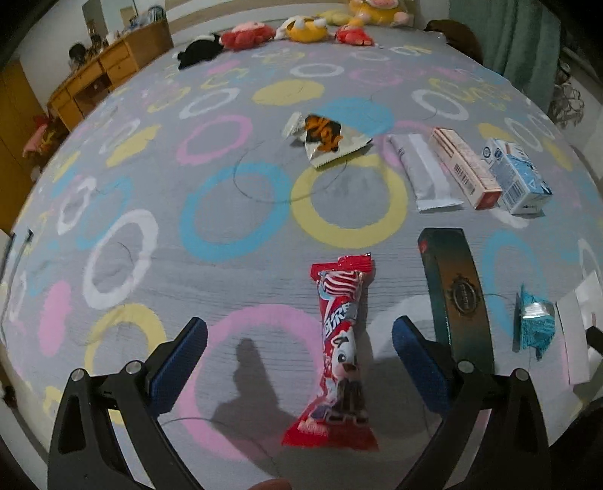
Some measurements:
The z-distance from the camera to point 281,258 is 0.16 metres.
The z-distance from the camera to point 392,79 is 0.31 metres.
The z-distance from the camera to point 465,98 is 0.29 metres.
